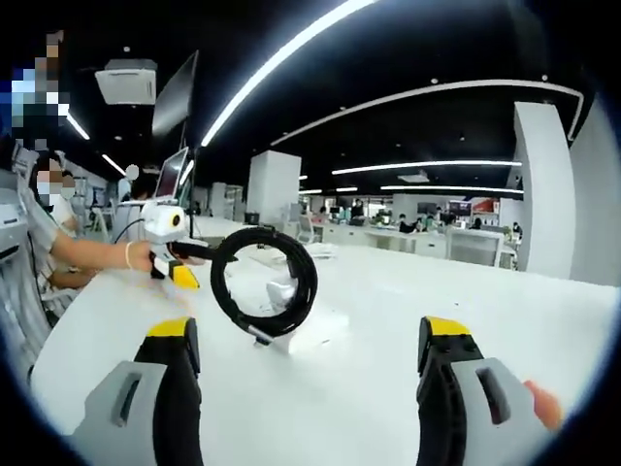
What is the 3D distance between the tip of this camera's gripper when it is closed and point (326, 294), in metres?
0.261

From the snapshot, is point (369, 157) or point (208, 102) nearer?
point (208, 102)

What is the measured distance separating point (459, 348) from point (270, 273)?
0.467 meters

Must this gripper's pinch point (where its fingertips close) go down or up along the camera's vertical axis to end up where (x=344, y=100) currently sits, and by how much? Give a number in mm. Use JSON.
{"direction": "up", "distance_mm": 2123}

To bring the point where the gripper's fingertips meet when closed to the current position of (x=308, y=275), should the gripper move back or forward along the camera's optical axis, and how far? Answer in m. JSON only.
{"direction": "forward", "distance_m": 0.053}

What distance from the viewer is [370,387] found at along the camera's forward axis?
142 millimetres

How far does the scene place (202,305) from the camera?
0.276 m

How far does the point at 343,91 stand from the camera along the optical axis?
2.491 m

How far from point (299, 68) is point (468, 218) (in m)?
4.753

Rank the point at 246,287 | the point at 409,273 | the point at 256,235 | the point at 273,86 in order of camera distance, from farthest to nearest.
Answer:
the point at 273,86 → the point at 409,273 → the point at 246,287 → the point at 256,235

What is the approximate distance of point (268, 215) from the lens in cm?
467.0

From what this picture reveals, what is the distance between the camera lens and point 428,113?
2.481 meters

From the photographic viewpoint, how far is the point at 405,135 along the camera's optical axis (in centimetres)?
338.6

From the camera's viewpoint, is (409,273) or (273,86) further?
(273,86)

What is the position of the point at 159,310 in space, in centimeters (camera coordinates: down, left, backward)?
(11.2, 21.4, -22.2)

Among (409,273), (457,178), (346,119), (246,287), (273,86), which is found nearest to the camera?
(246,287)

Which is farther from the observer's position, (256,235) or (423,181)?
(423,181)

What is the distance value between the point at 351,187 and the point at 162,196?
4763mm

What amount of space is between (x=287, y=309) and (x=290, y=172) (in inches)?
197.13

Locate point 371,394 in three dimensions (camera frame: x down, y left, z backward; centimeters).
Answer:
(14.3, -5.5, -13.2)

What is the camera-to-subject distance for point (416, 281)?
1.528ft

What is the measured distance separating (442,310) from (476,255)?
120.4 cm

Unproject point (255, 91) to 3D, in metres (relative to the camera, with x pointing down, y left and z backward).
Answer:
(-2.282, 0.859, -2.682)

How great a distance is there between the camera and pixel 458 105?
6.515ft

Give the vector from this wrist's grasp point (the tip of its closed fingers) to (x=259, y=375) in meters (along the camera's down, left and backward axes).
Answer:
(0.076, 0.057, -0.025)

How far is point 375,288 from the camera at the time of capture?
417mm

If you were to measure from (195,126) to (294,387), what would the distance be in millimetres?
4959
